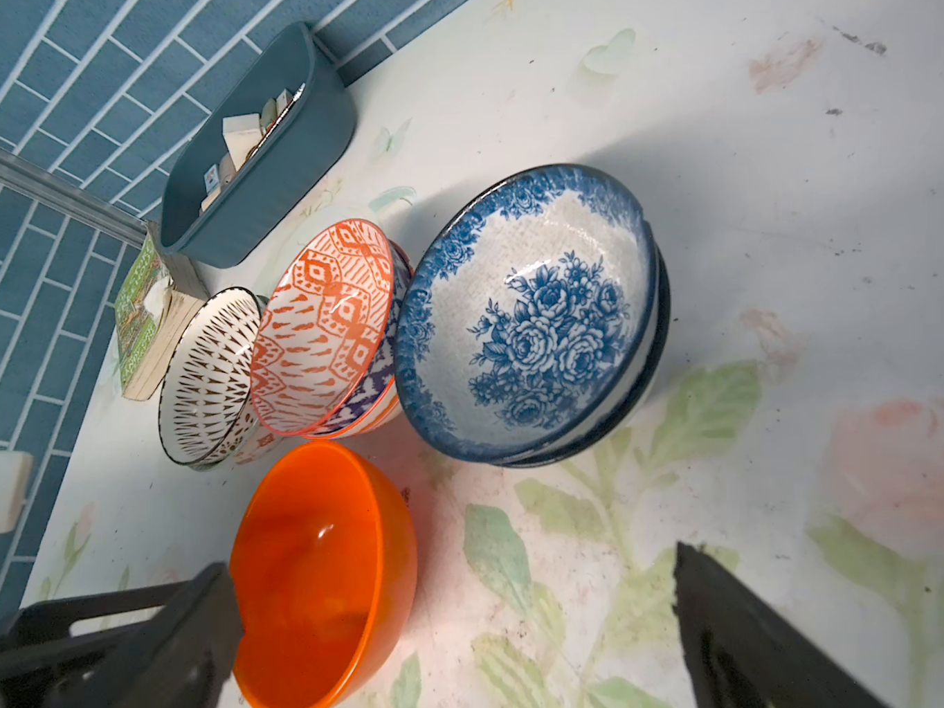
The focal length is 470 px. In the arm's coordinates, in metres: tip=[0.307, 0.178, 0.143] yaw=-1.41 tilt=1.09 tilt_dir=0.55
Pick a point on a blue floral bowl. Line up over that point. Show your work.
Blue floral bowl: pixel (524, 325)
Where the gripper would land: (644, 584)
Offset right in the image ≈ -0.029 m
Offset up in the image ≈ 0.106 m
Image right, in the arm's axes = (cos(yaw), sin(yaw)) = (cos(-1.41), sin(-1.41)) = (0.160, -0.987)
Image up, in the arm's axes = (-sin(yaw), cos(yaw)) = (0.987, 0.160)
Move = offset right * image right + offset up * image up = -0.029 * (0.160, -0.987) + 0.106 * (0.987, 0.160) = (0.100, 0.046) m
Target = tip + move = (0.307, 0.178) + (0.100, 0.046) = (0.407, 0.224) m
Length of the move = sqrt(0.100^2 + 0.046^2) = 0.110 m
Lined up before moving (within 0.02 m)? 0.110 >= 0.02, so no
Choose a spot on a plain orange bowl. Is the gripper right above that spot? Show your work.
Plain orange bowl: pixel (325, 539)
Where the gripper would land: (644, 584)
Offset right in the image ≈ -0.175 m
Offset up in the image ≈ 0.021 m
Image right, in the arm's axes = (cos(yaw), sin(yaw)) = (cos(-1.41), sin(-1.41)) = (0.160, -0.987)
Image up, in the arm's axes = (-sin(yaw), cos(yaw)) = (0.987, 0.160)
Move = offset right * image right + offset up * image up = -0.175 * (0.160, -0.987) + 0.021 * (0.987, 0.160) = (-0.007, 0.176) m
Target = tip + move = (0.307, 0.178) + (-0.007, 0.176) = (0.300, 0.354) m
Length of the move = sqrt((-0.007)^2 + 0.176^2) = 0.176 m
Lined up (within 0.02 m)? 0.176 >= 0.02, so no
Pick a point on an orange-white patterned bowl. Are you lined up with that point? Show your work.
Orange-white patterned bowl: pixel (325, 314)
Where the gripper would land: (644, 584)
Offset right in the image ≈ -0.165 m
Offset up in the image ≈ 0.146 m
Image right, in the arm's axes = (cos(yaw), sin(yaw)) = (cos(-1.41), sin(-1.41)) = (0.160, -0.987)
Image up, in the arm's axes = (-sin(yaw), cos(yaw)) = (0.987, 0.160)
Move = offset right * image right + offset up * image up = -0.165 * (0.160, -0.987) + 0.146 * (0.987, 0.160) = (0.118, 0.186) m
Target = tip + move = (0.307, 0.178) + (0.118, 0.186) = (0.425, 0.364) m
Length of the move = sqrt(0.118^2 + 0.186^2) = 0.220 m
Lined up (within 0.02 m)? 0.220 >= 0.02, so no
